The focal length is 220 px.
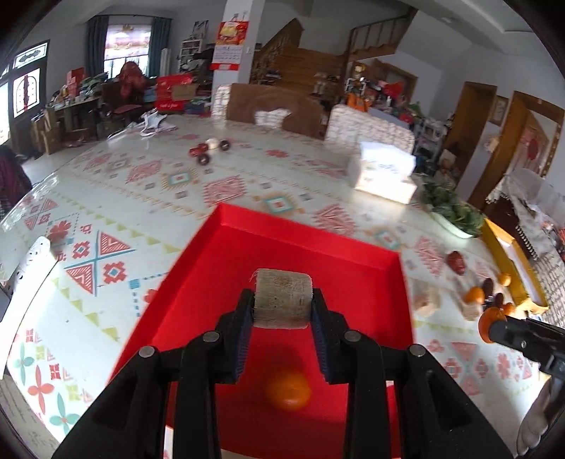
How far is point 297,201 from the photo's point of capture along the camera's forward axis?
352mm

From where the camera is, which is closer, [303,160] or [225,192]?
[225,192]

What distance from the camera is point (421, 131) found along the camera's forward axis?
116.12 inches

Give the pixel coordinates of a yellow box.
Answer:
(512, 265)

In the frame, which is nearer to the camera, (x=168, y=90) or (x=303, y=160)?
(x=303, y=160)

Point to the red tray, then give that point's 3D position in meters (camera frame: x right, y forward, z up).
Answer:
(304,244), at (0.027, 0.265, -0.007)

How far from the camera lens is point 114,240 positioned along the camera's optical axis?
0.722 ft

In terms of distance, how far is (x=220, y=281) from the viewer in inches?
8.38

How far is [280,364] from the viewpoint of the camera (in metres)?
0.16

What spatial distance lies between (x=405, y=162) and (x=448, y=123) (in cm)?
394.1

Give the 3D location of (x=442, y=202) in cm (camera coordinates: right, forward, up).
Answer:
(38.5, 41.0, 8.6)

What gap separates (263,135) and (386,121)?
0.59 m

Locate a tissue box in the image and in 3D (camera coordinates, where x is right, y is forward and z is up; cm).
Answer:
[383, 173], at (20.6, 39.2, 13.1)

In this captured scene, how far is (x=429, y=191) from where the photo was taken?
0.45 meters

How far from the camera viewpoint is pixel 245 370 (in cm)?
15.3

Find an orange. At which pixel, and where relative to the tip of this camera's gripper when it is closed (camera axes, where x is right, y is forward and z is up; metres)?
(288, 390), offset (0.005, -0.006, -0.071)

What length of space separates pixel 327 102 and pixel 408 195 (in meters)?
3.20

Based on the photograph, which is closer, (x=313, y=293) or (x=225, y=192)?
(x=313, y=293)

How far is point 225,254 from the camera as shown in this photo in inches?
9.42

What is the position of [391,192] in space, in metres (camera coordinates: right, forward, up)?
(0.234, 0.414, 0.097)

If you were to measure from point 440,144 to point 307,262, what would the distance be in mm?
4259
